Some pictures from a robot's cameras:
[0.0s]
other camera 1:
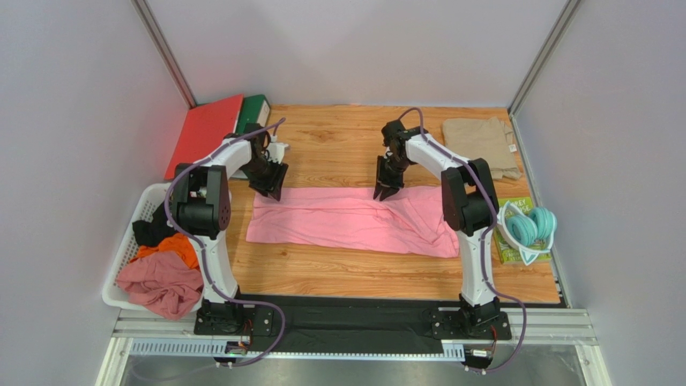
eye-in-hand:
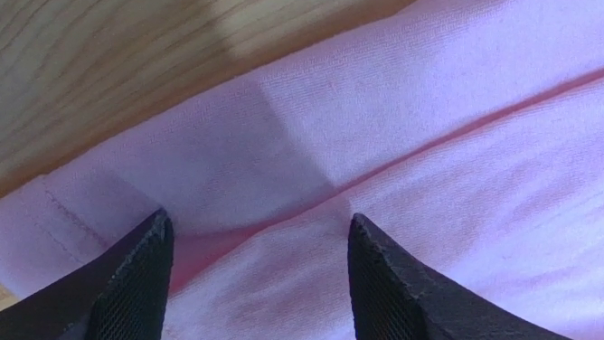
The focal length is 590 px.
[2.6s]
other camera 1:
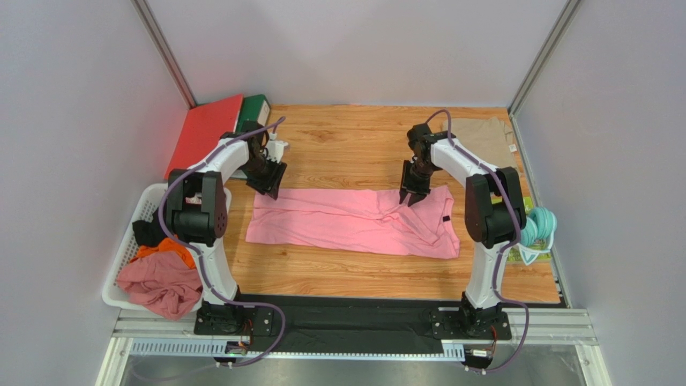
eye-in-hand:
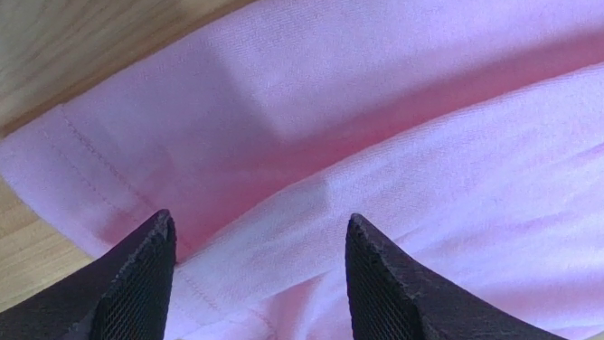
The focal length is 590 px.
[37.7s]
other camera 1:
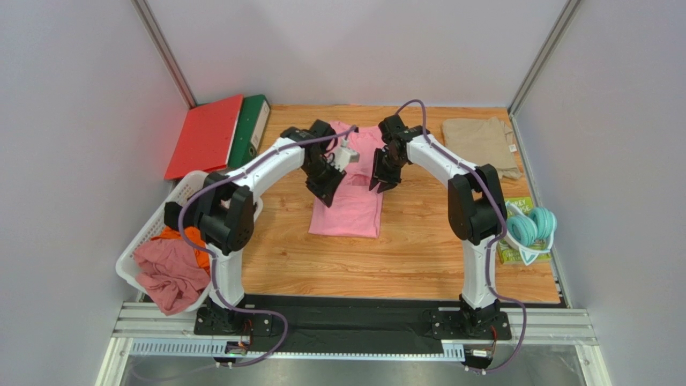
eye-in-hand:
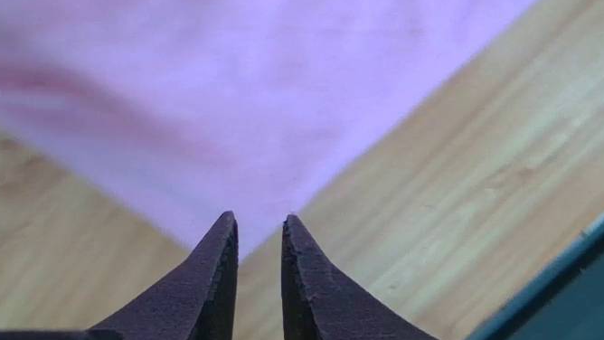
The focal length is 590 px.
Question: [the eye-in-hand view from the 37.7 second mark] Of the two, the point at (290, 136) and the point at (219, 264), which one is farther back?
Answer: The point at (290, 136)

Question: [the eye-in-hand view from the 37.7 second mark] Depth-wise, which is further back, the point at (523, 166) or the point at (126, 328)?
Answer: The point at (523, 166)

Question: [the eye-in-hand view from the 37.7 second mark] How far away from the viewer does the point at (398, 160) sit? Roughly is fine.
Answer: Approximately 26 centimeters

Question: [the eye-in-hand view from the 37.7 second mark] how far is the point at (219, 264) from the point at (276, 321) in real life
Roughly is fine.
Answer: Approximately 20 centimeters

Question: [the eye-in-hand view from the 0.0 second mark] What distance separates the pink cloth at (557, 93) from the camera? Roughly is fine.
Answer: Approximately 15 centimeters

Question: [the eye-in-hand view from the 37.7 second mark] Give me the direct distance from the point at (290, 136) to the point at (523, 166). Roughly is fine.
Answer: Approximately 14 centimeters

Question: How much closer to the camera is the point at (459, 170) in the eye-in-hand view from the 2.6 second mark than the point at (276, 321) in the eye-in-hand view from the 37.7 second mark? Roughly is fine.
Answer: 12 centimeters

